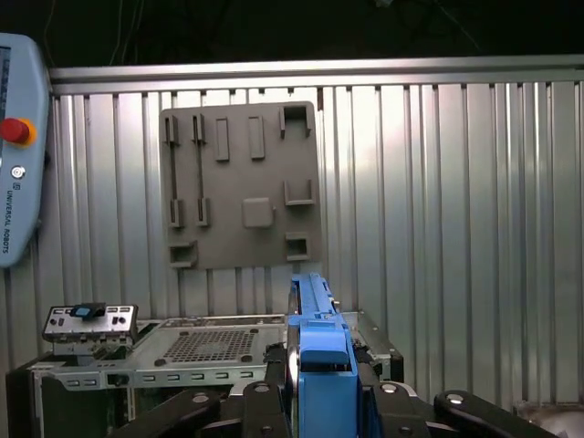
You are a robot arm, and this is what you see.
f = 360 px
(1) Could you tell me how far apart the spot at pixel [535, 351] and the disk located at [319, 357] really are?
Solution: The direct distance between the spot at pixel [535, 351] and the disk located at [319, 357] works out to 20.4 inches.
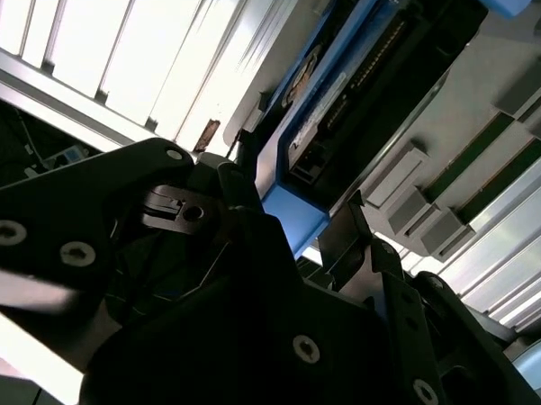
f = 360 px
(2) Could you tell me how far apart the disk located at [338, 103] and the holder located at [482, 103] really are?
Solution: The direct distance between the disk located at [338, 103] and the holder located at [482, 103] works out to 7.5 inches.
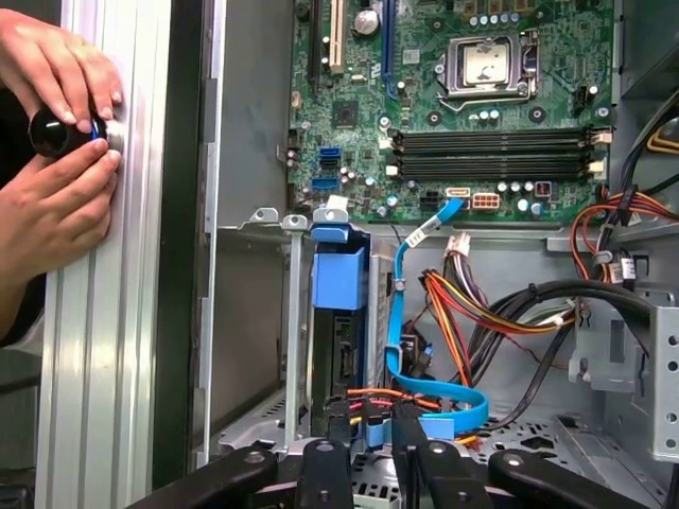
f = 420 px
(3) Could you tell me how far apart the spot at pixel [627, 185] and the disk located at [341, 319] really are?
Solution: The direct distance between the spot at pixel [627, 185] and the disk located at [341, 319] works out to 9.1 inches.
